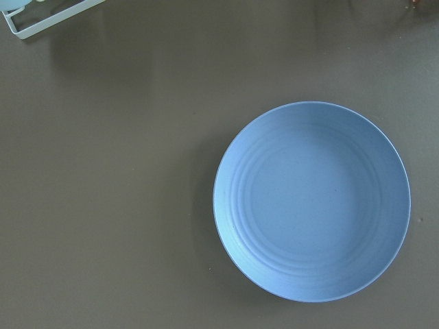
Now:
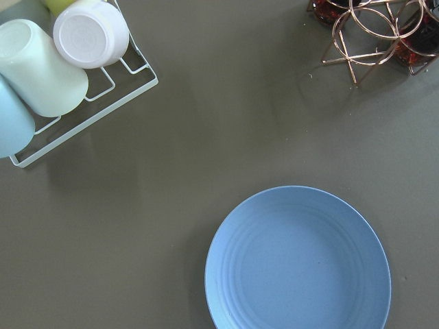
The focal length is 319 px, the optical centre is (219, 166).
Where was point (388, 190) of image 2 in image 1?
[423, 126]
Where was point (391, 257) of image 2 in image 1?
[411, 196]
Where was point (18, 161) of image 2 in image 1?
[17, 29]
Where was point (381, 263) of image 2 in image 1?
[402, 199]
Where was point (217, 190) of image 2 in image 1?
[238, 98]
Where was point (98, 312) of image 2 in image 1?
[95, 207]
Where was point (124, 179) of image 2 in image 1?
[136, 69]
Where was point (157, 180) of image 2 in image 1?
[173, 77]
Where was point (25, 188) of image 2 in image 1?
[23, 63]
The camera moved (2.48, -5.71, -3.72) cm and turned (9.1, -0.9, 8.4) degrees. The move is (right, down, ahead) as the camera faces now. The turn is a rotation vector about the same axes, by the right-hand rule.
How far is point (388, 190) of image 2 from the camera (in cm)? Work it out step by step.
Match in image 1: (423, 126)
Lens distortion: small
Without the rotation = (423, 126) rotated by (-9.1, 0.9, -8.4) degrees = (423, 147)
Shift in y = 147 - 190 = -43 px
Pixels from centre = 147 - 166 = -19 px
Depth = (focal length · move down - pixels from centre · move ahead) / shift = (319 · (-5.71) - (-19) · (-3.72)) / (-43) = (-1821.49 - 70.68) / (-43) = -1892.17 / (-43) = 44.0 cm
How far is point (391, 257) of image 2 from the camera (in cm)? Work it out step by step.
Match in image 1: (411, 196)
Lens distortion: small
Without the rotation = (411, 196) rotated by (-9.1, 0.9, -8.4) degrees = (428, 219)
Shift in y = 219 - 257 = -38 px
Pixels from centre = 219 - 166 = 53 px
Depth = (focal length · move down - pixels from centre · move ahead) / shift = (319 · (-5.71) - 53 · (-3.72)) / (-38) = (-1821.49 - (-197.16)) / (-38) = -1624.33 / (-38) = 42.7 cm
